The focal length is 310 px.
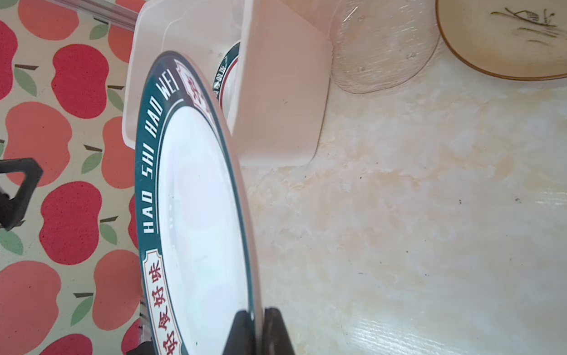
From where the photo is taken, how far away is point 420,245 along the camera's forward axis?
13.99 inches

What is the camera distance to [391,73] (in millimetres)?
379

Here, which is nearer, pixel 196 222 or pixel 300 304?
pixel 196 222

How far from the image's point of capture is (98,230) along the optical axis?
2.496 ft

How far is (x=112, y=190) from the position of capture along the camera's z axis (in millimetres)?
788

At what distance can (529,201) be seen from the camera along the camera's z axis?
0.294 metres

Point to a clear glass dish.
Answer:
(381, 28)

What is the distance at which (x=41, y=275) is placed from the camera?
0.669m

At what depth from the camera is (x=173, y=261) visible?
0.629ft

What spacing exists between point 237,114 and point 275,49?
0.092 meters

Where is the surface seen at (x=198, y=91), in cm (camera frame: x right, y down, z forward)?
(-3.5, -3.3, 11.9)

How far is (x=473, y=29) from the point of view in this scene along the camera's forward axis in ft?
1.048

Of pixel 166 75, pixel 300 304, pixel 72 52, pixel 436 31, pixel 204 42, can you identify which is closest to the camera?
pixel 166 75

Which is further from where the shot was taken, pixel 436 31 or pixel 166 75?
pixel 436 31

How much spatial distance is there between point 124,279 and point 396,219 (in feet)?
2.435

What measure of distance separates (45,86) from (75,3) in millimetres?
223

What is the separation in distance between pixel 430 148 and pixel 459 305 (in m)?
0.150

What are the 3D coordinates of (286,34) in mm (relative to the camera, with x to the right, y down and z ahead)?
(3, -157, 347)
